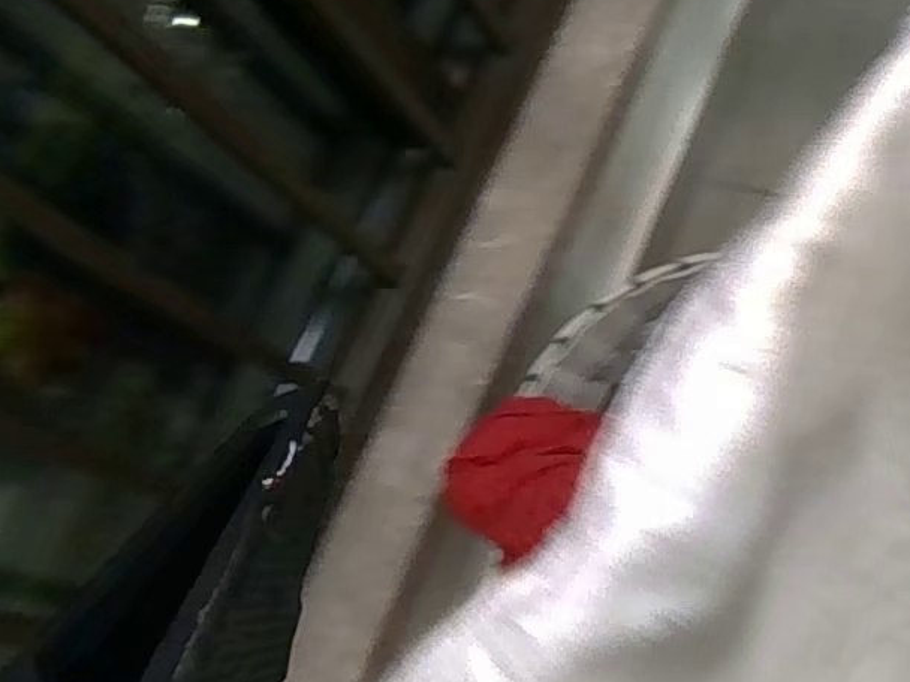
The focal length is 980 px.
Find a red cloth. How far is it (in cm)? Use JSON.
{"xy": [514, 464], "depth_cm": 78.2}
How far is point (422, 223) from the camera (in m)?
0.932
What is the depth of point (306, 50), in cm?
81.7
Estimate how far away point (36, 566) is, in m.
0.746
